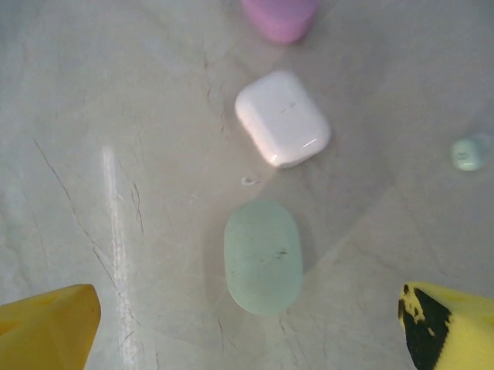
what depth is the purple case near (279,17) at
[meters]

About 0.192 meters

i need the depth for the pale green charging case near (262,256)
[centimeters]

About 15.9 centimeters

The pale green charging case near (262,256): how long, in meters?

About 0.060 meters

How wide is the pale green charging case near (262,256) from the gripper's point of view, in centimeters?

About 4.1 centimeters

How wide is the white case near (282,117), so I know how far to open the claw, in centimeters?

About 4.4 centimeters

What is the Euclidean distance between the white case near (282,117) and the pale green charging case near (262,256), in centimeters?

About 8.0 centimeters

